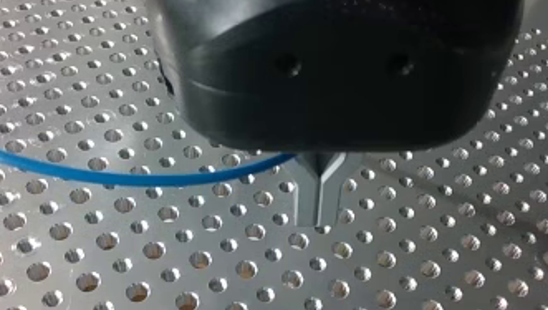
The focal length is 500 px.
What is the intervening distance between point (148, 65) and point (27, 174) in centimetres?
9.6

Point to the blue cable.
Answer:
(86,173)

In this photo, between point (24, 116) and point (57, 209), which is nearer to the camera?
point (57, 209)

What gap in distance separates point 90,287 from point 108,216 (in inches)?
1.27

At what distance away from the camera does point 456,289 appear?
0.213 m

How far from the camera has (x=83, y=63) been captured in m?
0.284

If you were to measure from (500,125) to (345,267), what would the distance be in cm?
14.5

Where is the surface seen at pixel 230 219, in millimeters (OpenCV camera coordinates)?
(-19, 29, 223)

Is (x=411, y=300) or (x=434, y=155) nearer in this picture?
(x=411, y=300)

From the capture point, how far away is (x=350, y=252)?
0.219 m

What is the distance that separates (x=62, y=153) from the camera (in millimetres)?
240

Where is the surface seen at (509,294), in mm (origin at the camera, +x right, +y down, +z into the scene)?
(101, 60, 213)

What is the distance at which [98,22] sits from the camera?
311mm

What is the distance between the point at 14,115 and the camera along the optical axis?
0.822 feet

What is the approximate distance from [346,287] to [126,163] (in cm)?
11.7

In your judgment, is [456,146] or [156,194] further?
[456,146]

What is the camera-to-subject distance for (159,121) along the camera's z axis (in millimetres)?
260

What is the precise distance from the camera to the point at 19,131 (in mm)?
244
